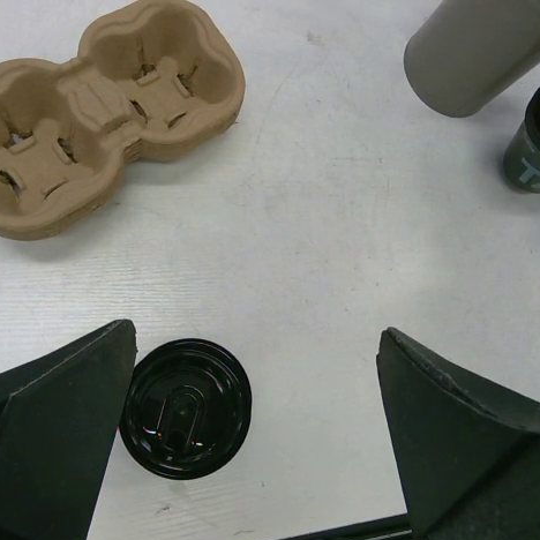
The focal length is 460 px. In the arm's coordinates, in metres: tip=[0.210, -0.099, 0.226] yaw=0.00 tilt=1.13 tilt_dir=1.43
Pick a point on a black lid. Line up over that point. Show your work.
Black lid: pixel (186, 415)
Going straight down, the gripper lands at: (192, 361)
Error right in the picture ≈ -0.002 m
Error up in the picture ≈ -0.038 m
Picture right, in the arm's axes = (cos(yaw), sin(yaw)) = (cos(0.00), sin(0.00)) = (1.000, 0.000)
Picture up, in the arm's axes = (-sin(yaw), cos(yaw)) = (0.000, 1.000)
Move = error right × picture right + error up × picture up = -0.002 × (1.000, 0.000) + (-0.038) × (0.000, 1.000) = (-0.002, -0.038) m
Target = tip + move = (0.210, -0.099) + (-0.002, -0.038) = (0.208, -0.137) m
Length of the move = √((-0.002)² + (-0.038)²) = 0.038 m
Lined up before the move (within 0.02 m)? 0.038 ≥ 0.02, so no
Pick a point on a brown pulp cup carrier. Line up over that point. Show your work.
Brown pulp cup carrier: pixel (30, 139)
Going straight down, the gripper lands at: (192, 361)
Error right in the picture ≈ -0.124 m
Error up in the picture ≈ 0.154 m
Picture right, in the arm's axes = (cos(yaw), sin(yaw)) = (cos(0.00), sin(0.00)) = (1.000, 0.000)
Picture up, in the arm's axes = (-sin(yaw), cos(yaw)) = (0.000, 1.000)
Move = error right × picture right + error up × picture up = -0.124 × (1.000, 0.000) + 0.154 × (0.000, 1.000) = (-0.124, 0.154) m
Target = tip + move = (0.210, -0.099) + (-0.124, 0.154) = (0.086, 0.055) m
Length of the move = √((-0.124)² + 0.154²) = 0.198 m
Lined up before the move (within 0.02 m)? 0.198 ≥ 0.02, so no
